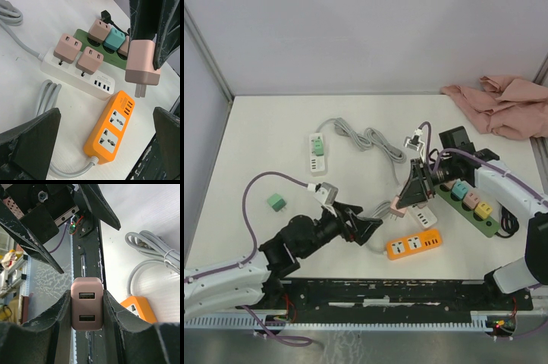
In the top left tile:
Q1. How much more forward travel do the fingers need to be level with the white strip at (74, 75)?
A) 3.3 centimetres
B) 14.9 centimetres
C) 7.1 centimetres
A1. B)

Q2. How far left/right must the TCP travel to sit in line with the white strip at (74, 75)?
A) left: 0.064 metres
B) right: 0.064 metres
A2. A)

